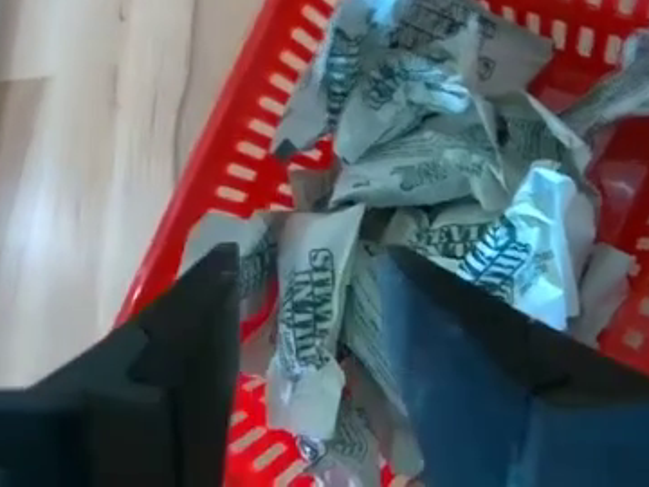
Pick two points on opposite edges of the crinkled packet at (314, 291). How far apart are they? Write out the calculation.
Physical size ≈ 5.6 cm
Edge pixels: (298, 433), (323, 213)
Apparent size = √((323 − 298)² + (433 − 213)²) = 221 px
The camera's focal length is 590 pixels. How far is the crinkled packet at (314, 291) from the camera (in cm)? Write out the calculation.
Depth = focal length × physical size ÷ apparent size = 590 × 5.6 ÷ 221 = 15.0 cm
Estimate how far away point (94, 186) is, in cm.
24.7
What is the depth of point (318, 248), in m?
0.15
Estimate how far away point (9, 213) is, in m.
0.27
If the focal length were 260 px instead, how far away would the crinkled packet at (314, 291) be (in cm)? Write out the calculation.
Depth = focal length × physical size ÷ apparent size = 260 × 5.6 ÷ 221 = 6.6 cm
